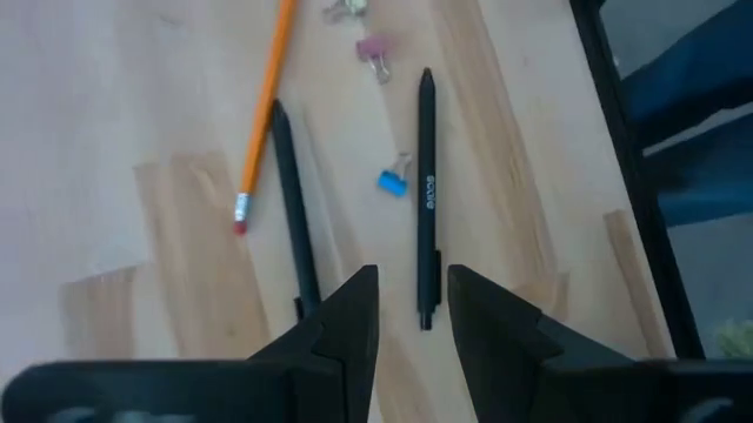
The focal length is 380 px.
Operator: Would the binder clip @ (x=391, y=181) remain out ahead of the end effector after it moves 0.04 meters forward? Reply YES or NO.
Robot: YES
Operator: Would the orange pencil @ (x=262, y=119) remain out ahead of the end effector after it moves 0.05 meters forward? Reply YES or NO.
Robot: YES
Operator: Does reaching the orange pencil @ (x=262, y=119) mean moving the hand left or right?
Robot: left
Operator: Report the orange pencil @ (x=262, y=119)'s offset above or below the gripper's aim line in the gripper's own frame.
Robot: up by 0.035 meters
